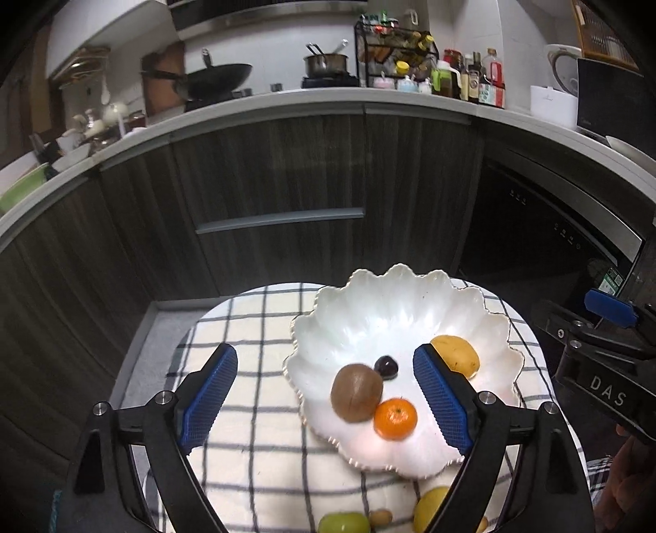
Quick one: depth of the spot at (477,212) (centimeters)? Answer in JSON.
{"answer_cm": 74.6}

